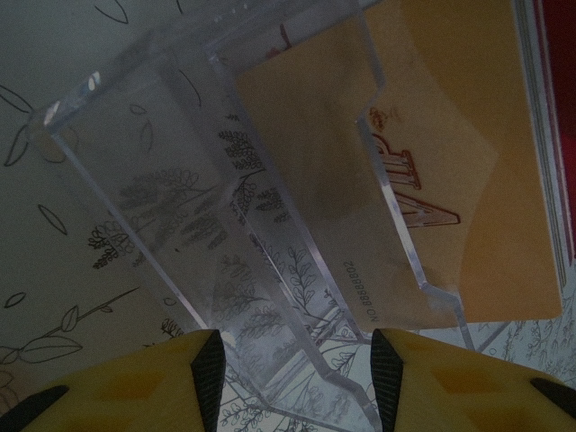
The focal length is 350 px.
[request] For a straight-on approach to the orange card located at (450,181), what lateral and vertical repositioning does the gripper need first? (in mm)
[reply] Right 33mm, up 45mm.
